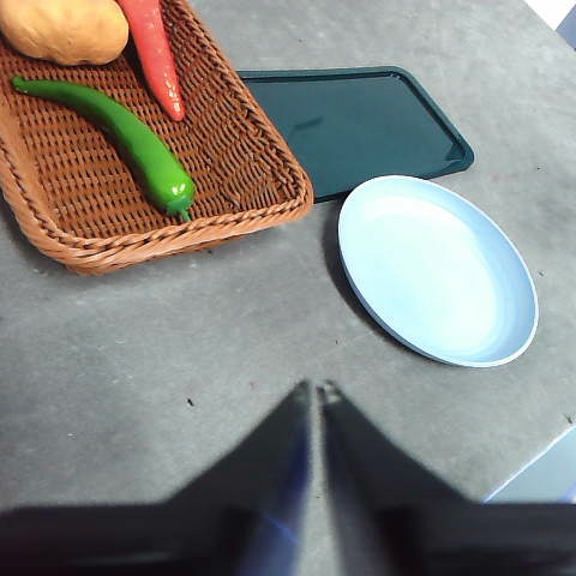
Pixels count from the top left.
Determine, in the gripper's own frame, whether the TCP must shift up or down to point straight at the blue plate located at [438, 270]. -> down
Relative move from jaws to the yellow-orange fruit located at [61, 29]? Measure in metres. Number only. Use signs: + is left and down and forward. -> 0.185, -0.109, 0.324
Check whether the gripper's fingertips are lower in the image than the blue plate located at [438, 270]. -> yes
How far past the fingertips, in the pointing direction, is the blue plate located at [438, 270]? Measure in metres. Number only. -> 0.358
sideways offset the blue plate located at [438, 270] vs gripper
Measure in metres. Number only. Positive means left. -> -0.112
